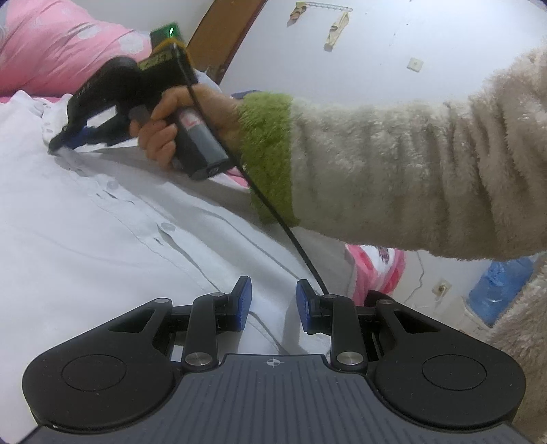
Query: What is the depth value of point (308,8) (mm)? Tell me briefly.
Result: Its depth is about 1429 millimetres.
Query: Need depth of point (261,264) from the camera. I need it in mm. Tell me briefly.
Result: Maybe 166 millimetres.
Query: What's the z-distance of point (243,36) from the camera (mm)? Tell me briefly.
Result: I'd say 1764 millimetres.
